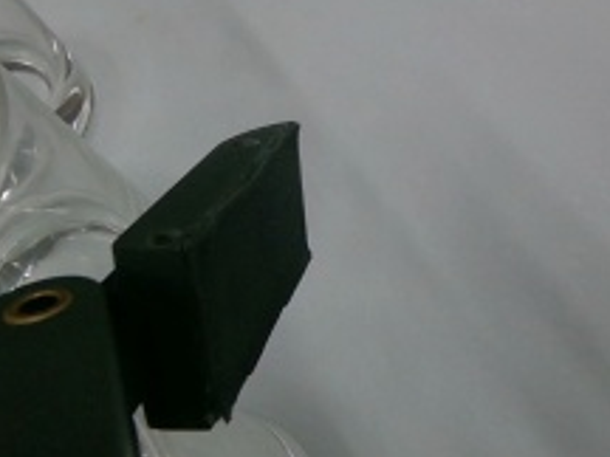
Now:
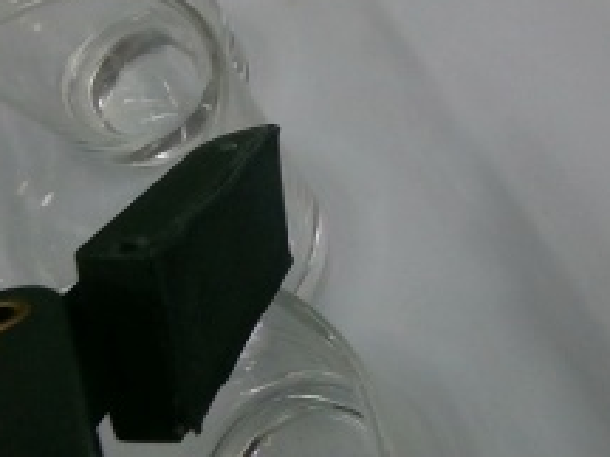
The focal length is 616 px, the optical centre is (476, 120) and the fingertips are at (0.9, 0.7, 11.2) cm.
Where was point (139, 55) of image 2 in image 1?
out of view
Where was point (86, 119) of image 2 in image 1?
out of view
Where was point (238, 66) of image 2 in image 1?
[81, 95]
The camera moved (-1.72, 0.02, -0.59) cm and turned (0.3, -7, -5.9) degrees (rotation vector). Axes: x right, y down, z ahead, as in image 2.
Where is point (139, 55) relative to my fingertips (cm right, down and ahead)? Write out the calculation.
Same point in image 1: out of view, so can't triangulate
Depth ≈ 21.6 cm
Right of the camera = (x - centre x) × depth / focal length = (139 - 476) × 21.6 / 616 = -11.8 cm
Down from the camera = (y - centre y) × depth / focal length = (55 - 120) × 21.6 / 616 = -2.3 cm
Offset = (right, down, depth) - fingertips = (-11.8, -2.3, 21.6) - (0.9, 0.7, 11.2) = (-12.7, -3.0, 10.4) cm
Between the fingers? no
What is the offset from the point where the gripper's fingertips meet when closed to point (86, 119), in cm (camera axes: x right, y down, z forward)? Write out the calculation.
Same point in image 1: out of view, so can't triangulate
Depth ≈ 20.4 cm
Right of the camera = (x - centre x) × depth / focal length = (86 - 476) × 20.4 / 616 = -12.9 cm
Down from the camera = (y - centre y) × depth / focal length = (119 - 120) × 20.4 / 616 = 0.0 cm
Offset = (right, down, depth) - fingertips = (-12.9, 0.0, 20.4) - (0.9, 0.7, 11.2) = (-13.8, -0.7, 9.2) cm
Between the fingers? no
